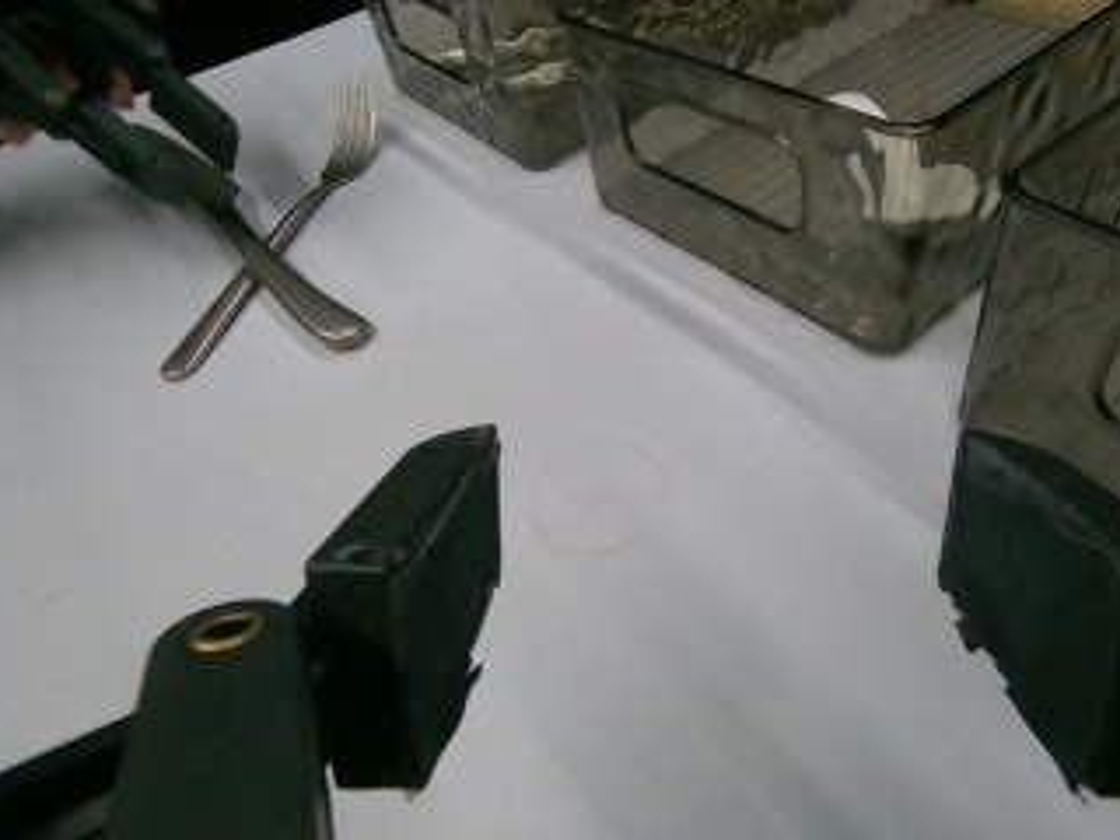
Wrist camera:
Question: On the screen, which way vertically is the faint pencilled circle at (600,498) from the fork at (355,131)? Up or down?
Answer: Down

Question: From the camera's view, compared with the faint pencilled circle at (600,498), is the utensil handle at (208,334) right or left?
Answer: Left

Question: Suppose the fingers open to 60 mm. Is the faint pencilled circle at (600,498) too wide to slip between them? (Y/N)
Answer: N

